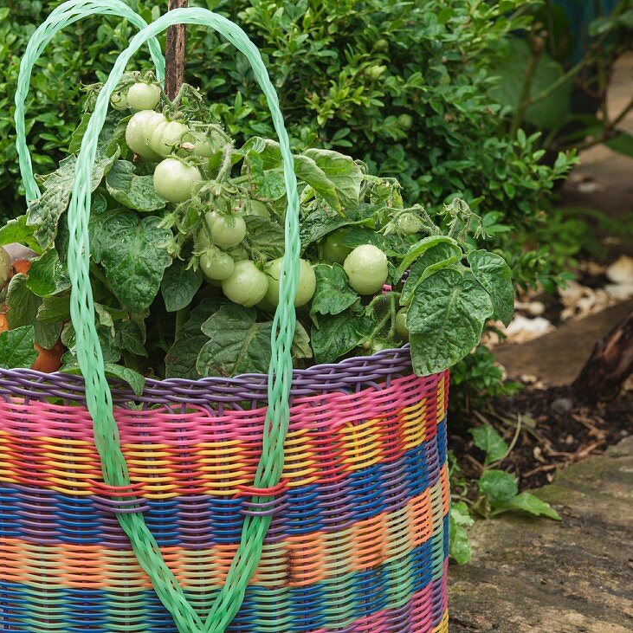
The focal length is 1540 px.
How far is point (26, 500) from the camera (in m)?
0.929
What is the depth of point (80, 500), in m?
0.917
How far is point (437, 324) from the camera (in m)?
0.924
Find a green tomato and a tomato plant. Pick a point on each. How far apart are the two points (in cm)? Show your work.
Green tomato: at (300, 287), depth ≈ 93.9 cm
Tomato plant: at (223, 260), depth ≈ 91.4 cm
Difference in the image plane ≈ 5.1 cm
Depth difference = 93.9 - 91.4 = 2.5 cm
Total distance = sqrt(difference in the image plane^2 + depth difference^2) = sqrt(5.1^2 + 2.5^2) = 5.7 cm
